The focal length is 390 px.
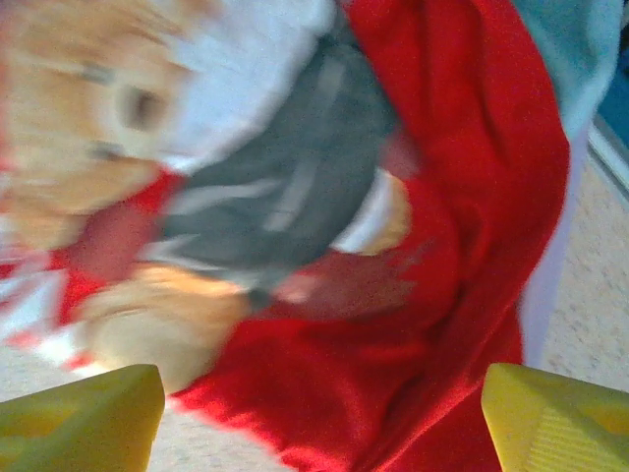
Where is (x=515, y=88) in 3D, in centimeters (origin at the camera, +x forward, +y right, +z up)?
(15.1, 7.9, 6.0)

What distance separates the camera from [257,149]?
15.6 cm

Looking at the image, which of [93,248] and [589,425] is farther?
[93,248]

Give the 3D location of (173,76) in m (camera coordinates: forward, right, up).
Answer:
(0.168, -0.063, 0.072)

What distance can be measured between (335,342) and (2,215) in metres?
0.17

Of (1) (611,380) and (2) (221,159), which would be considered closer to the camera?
(2) (221,159)

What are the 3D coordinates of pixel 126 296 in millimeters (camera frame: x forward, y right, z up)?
(168, -83, -25)

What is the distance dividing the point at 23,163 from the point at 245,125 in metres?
0.11

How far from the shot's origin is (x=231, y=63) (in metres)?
0.16

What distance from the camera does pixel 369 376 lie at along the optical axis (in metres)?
0.15

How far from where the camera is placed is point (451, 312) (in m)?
0.15

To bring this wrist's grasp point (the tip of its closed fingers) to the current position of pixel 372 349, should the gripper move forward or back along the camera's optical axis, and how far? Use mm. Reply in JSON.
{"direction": "forward", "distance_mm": 61}

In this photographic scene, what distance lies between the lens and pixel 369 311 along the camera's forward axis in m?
0.16

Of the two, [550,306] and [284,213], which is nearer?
[284,213]

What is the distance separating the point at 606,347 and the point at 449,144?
16.0cm

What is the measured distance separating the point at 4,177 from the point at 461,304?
217mm

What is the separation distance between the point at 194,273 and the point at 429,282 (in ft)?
0.32

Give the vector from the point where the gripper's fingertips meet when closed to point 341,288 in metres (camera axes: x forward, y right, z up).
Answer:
(0.062, 0.009, 0.015)

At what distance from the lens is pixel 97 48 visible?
179 millimetres

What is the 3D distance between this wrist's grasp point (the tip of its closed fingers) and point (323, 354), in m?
0.06

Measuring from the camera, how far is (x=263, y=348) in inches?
6.53

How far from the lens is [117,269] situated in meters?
0.17

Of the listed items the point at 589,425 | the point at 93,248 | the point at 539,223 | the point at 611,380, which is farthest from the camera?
the point at 611,380

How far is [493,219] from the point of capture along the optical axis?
15.0 cm

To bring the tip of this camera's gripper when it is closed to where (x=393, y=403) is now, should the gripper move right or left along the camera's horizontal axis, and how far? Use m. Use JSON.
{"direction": "right", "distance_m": 0.028}

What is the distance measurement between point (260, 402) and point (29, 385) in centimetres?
21.6

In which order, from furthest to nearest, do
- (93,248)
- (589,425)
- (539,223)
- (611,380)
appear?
1. (611,380)
2. (93,248)
3. (539,223)
4. (589,425)
